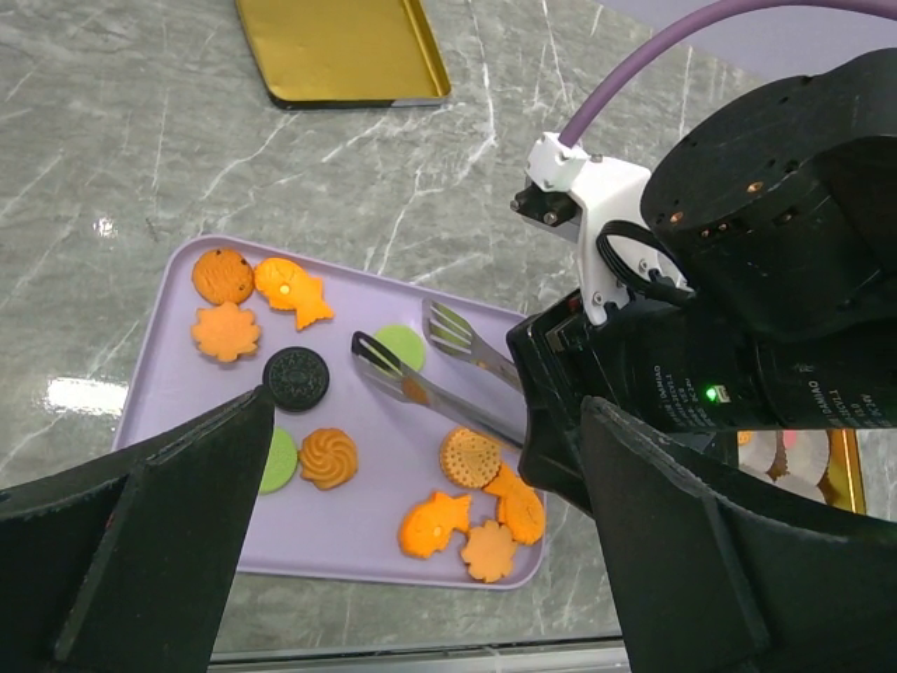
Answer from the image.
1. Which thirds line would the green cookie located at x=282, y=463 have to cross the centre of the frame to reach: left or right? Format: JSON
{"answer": "right"}
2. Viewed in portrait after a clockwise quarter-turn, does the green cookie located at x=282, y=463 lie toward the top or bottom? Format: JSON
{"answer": "top"}
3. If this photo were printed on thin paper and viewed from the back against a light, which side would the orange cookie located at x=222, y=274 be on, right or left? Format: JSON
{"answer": "right"}
